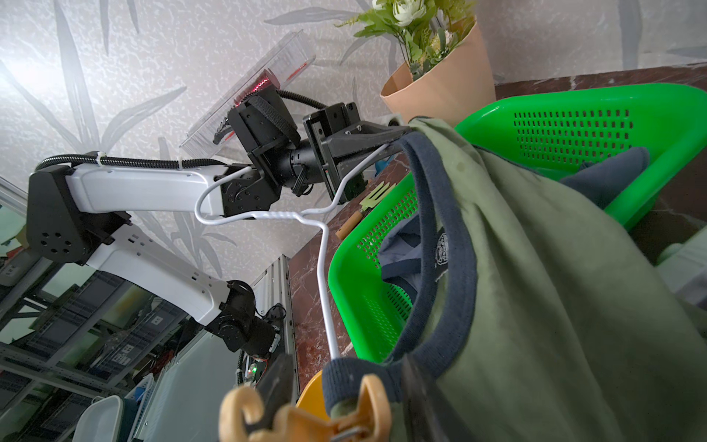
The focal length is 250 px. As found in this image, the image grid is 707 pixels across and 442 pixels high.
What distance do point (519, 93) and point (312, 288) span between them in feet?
1.965

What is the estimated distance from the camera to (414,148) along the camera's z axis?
0.219m

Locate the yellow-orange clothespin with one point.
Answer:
(298, 423)

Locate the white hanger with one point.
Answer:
[320, 268]

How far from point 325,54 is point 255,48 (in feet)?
0.566

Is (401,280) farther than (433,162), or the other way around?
(401,280)

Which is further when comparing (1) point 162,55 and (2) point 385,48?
(2) point 385,48

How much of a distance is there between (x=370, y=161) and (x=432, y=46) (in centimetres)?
32.4

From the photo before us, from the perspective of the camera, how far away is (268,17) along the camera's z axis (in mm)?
585

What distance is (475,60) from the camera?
41.4cm

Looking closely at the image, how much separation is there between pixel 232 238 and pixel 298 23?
570mm

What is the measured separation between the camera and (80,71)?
537mm

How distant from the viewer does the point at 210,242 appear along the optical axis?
742 mm

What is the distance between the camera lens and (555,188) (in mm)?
180

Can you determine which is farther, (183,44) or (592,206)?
(183,44)

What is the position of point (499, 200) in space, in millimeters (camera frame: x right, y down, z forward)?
(105, -14, 168)

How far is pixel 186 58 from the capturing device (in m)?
0.574

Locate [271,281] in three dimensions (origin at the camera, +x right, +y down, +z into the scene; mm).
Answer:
(-218, 163, 733)

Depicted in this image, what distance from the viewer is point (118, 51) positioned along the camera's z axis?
1.771 feet
